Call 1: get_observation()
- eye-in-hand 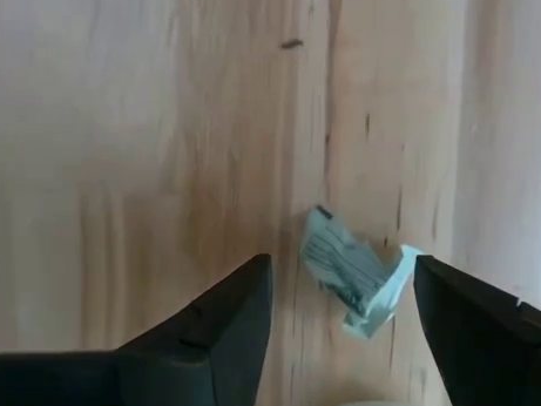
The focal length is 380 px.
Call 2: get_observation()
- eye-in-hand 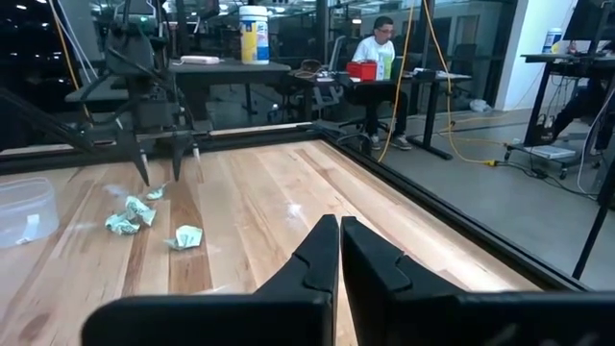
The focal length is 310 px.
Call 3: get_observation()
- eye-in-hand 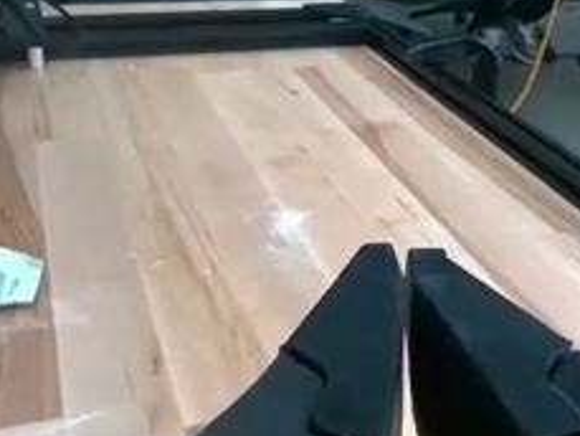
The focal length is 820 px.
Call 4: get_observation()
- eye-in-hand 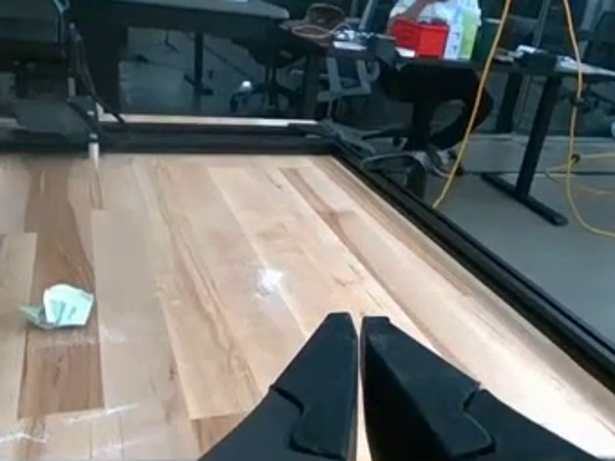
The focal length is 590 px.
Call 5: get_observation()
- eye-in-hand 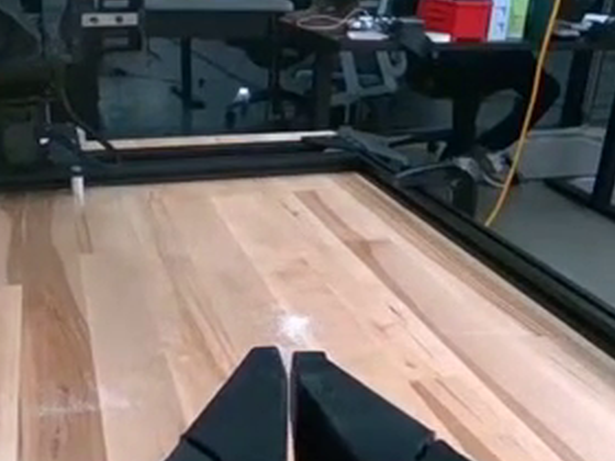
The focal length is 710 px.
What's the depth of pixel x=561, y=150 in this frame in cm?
365.0 cm

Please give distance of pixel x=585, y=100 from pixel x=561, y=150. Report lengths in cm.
30.1 cm

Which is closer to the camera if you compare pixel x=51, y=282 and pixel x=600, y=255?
Pixel x=51, y=282

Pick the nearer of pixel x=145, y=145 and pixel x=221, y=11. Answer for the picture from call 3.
Pixel x=145, y=145

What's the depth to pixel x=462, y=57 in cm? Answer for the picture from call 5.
271.0 cm

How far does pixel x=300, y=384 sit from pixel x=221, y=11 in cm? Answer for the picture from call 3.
79.6 cm

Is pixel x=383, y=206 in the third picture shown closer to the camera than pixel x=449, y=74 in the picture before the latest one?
Yes

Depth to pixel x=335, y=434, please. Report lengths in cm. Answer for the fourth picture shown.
6.3 cm

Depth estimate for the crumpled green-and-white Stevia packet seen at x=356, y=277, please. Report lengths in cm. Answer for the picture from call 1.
11.6 cm

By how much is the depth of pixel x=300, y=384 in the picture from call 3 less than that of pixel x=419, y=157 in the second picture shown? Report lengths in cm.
299.1 cm

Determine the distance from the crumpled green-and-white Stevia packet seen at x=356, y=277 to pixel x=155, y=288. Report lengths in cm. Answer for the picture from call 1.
6.0 cm

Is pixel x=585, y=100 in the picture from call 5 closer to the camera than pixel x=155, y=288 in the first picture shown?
No

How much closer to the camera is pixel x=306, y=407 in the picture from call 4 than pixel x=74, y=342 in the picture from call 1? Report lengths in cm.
4.5 cm

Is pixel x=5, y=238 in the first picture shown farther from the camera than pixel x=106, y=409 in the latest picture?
No

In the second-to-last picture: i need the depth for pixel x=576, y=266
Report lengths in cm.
256.3 cm

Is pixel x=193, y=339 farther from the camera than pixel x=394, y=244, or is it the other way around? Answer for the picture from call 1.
Pixel x=394, y=244

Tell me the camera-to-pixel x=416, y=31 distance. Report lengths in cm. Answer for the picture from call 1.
11.8 cm

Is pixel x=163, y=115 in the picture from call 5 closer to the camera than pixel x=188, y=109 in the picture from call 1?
No

